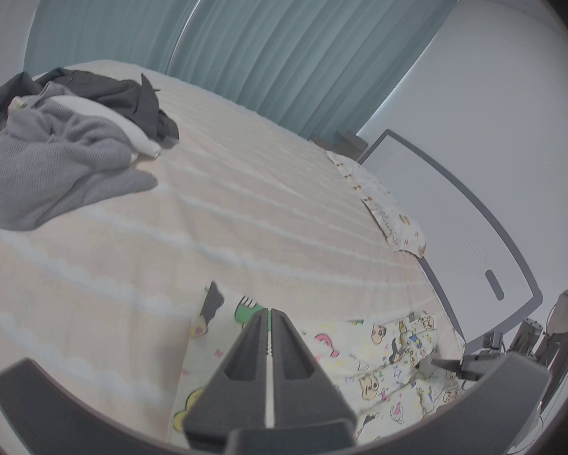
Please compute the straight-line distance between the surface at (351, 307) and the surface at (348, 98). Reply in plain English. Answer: I'd say 64.3 in.
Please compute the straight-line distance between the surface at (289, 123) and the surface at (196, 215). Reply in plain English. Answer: I'd say 55.0 in.
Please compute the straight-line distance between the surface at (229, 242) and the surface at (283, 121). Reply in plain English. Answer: I'd say 54.7 in.
